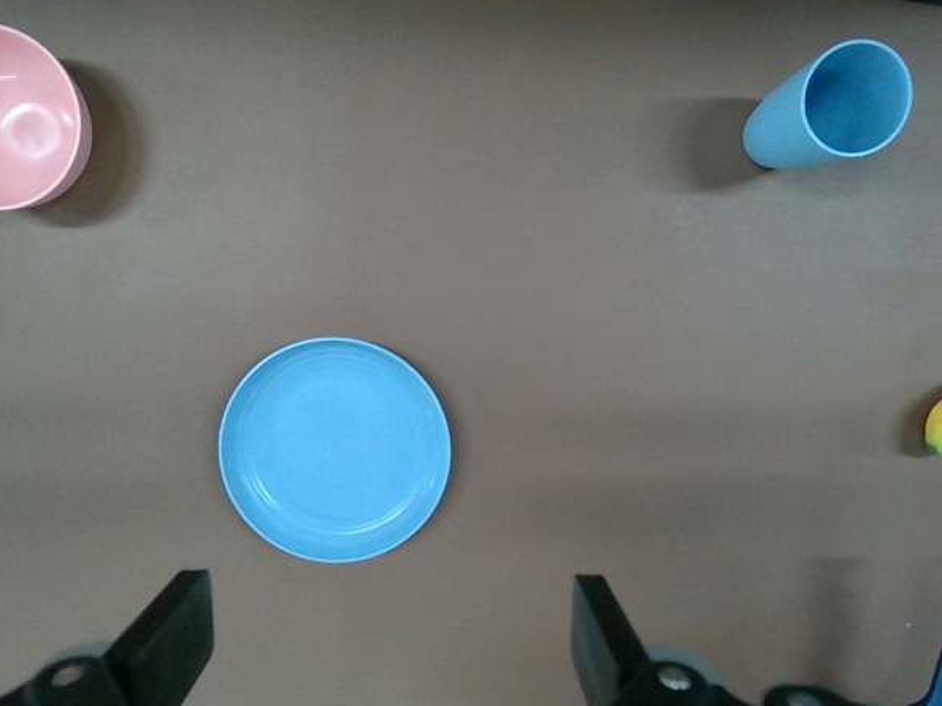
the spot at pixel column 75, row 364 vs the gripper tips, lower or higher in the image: Higher.
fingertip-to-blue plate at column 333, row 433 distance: 0.387 m.
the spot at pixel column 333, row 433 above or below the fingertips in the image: Above.
